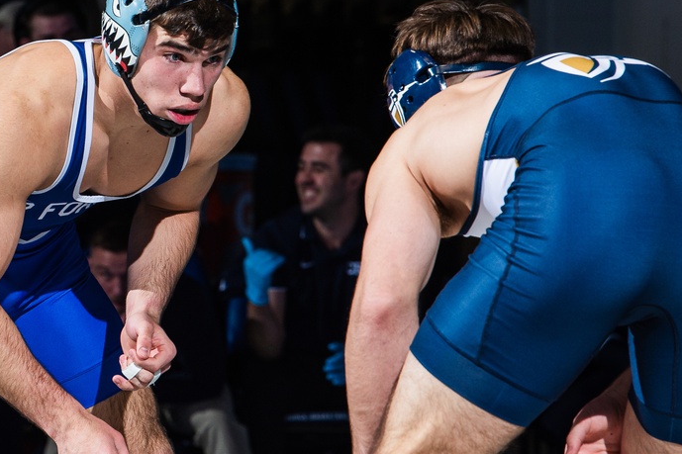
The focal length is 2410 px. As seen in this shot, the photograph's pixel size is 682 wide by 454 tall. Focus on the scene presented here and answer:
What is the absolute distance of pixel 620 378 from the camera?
16.7 feet

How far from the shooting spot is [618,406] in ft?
16.5

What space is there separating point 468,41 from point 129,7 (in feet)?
2.49

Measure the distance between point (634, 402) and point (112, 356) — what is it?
1.56 m

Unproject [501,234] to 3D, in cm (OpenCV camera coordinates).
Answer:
(29, 1, 431)

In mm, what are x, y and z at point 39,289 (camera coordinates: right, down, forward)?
(-716, 148, 5704)

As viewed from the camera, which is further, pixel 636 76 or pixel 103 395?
pixel 103 395

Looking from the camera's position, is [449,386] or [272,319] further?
[272,319]

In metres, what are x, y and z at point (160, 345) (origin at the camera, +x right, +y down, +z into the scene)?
(-0.40, 0.26, 5.29)

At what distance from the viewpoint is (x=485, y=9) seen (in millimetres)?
5354

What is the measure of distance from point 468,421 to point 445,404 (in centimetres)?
5

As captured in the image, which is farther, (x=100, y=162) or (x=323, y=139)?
(x=323, y=139)

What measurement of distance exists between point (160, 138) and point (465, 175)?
1.13 meters

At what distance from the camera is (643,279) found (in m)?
4.16

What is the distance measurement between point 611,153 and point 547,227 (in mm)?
182

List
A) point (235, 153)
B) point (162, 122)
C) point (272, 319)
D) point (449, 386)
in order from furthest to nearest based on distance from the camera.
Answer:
point (235, 153), point (272, 319), point (162, 122), point (449, 386)

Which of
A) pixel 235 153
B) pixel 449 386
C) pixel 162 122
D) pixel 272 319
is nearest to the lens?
pixel 449 386

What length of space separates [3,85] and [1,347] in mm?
546

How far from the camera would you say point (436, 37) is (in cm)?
524

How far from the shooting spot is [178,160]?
555cm

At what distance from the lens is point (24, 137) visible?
4.71 m

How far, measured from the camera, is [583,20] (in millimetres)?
14408

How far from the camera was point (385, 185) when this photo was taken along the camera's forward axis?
4.62 m
